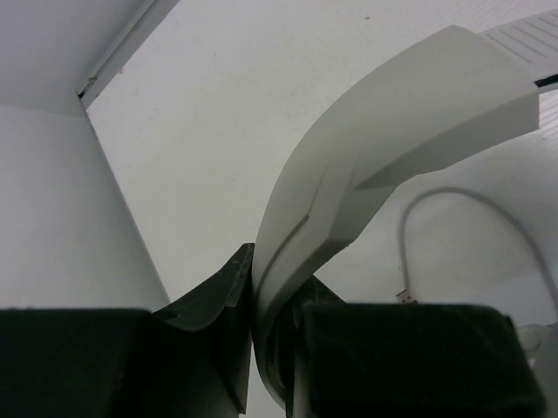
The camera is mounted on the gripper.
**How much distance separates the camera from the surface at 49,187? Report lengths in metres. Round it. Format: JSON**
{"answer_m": 0.50}

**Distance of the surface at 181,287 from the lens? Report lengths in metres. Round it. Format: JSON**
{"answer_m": 0.44}

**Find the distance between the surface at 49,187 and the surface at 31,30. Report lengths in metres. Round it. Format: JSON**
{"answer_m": 0.21}

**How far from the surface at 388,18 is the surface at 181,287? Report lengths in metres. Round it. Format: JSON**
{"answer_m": 0.37}

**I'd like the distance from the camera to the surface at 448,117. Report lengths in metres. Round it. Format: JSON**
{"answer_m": 0.06}

